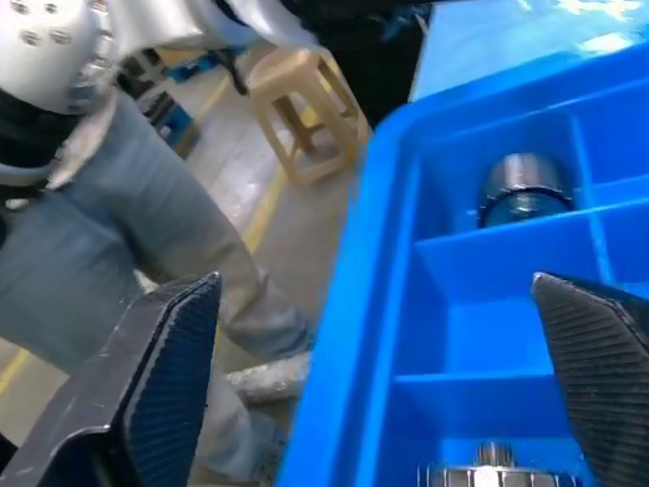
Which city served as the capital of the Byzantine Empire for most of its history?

Constantinople served as the capital of the Byzantine Empire for most of its history.

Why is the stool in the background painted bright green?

The stool is not bright green; it is beige or tan.

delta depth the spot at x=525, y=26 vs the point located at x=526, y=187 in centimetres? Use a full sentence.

The spot at x=525, y=26 is farther from the camera than the point located at x=526, y=187 by 16.1 cm.

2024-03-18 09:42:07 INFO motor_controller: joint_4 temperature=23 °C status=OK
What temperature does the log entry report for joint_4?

The log entry reports a temperature of 23 °C for joint_4.

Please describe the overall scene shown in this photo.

Two dark, ridged gripper fingers frame a view of a blue compartmented tray that holds metal parts. To the left, a person's legs in light-coloured trousers are visible, along with part of a white and black robot. Behind them are a stool and a floor marked with yellow lines.

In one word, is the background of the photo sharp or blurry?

Blurry

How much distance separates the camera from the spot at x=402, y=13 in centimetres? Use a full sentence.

Measured from the camera, the spot at x=402, y=13 is 12.8 cm away.

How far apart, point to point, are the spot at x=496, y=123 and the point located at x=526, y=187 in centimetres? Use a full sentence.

A string stretched from the spot at x=496, y=123 to the point located at x=526, y=187 would measure 2.6 cm.

